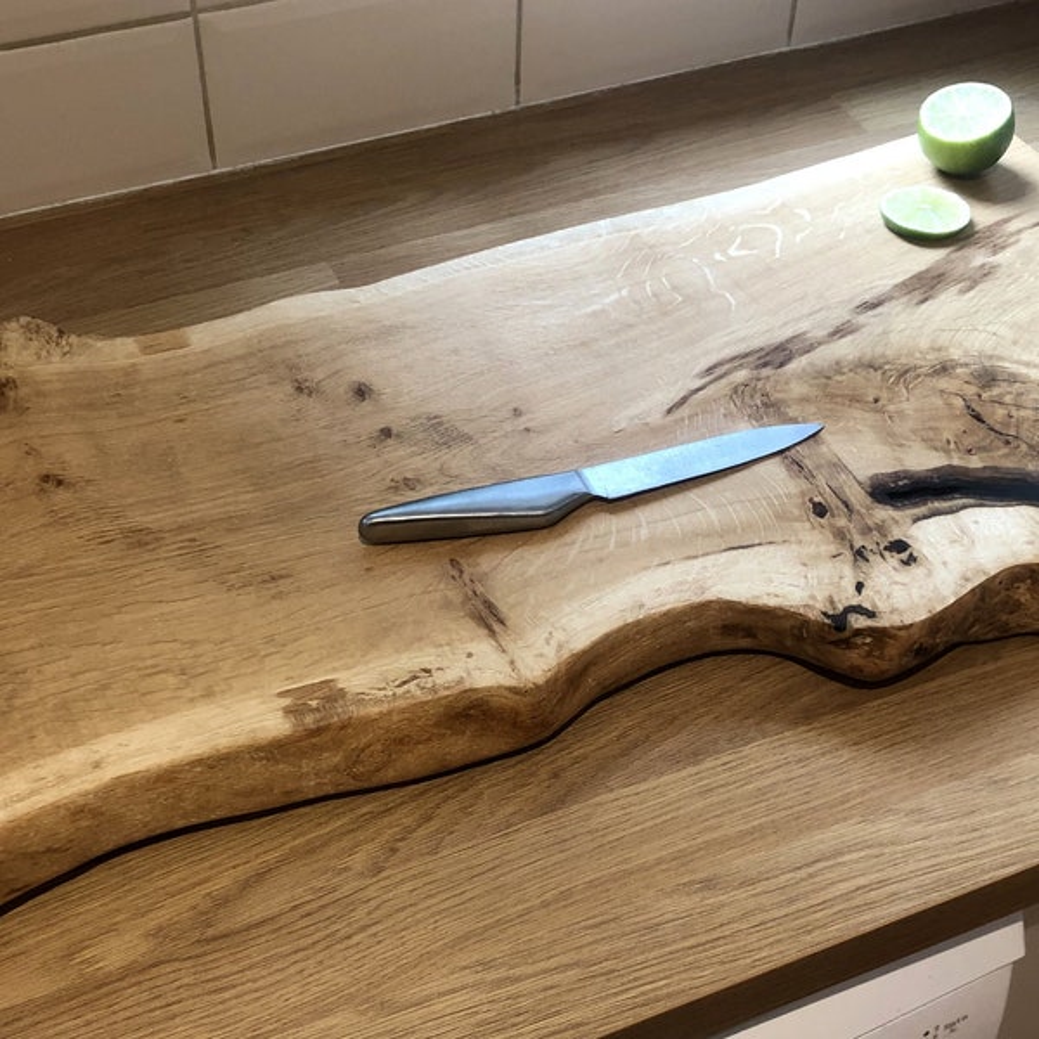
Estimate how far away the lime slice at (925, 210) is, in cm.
95.1
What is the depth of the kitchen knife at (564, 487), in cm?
76.6
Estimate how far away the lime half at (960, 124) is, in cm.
98.3
